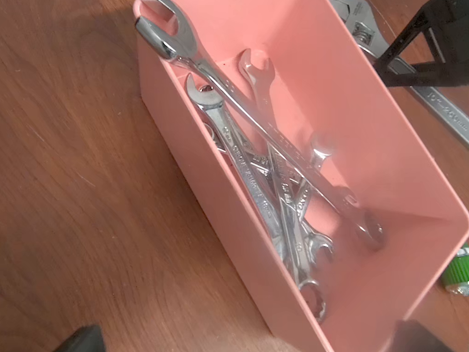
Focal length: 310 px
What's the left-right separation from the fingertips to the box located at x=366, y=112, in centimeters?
It's 9.5cm right.
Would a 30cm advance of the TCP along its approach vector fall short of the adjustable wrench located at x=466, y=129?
no
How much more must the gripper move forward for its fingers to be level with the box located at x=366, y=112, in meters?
Approx. 0.182m.
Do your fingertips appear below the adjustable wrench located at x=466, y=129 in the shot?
Yes.
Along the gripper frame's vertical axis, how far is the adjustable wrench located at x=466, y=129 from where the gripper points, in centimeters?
Move the gripper 2.4cm down.
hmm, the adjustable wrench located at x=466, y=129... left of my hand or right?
The answer is right.
